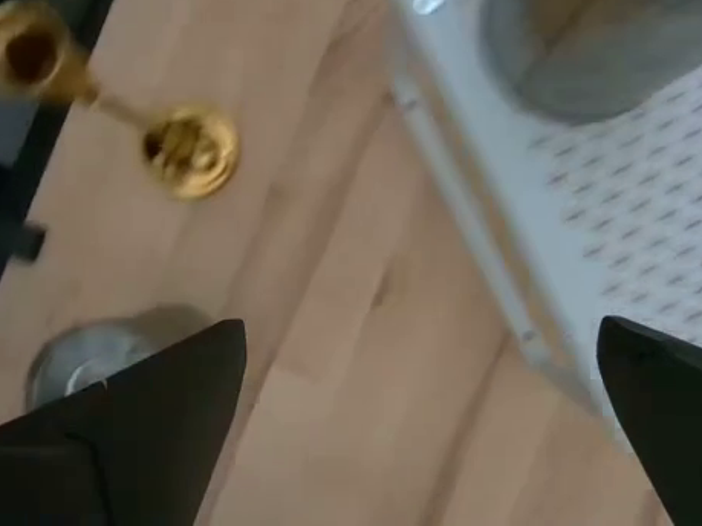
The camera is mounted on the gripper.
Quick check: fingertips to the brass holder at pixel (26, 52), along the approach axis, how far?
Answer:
About 10.5 cm.
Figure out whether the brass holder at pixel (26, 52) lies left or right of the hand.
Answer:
Pretty sure it's left.
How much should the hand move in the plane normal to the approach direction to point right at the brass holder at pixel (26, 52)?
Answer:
The gripper should go 14.3 cm to the left and 6.1 cm up.
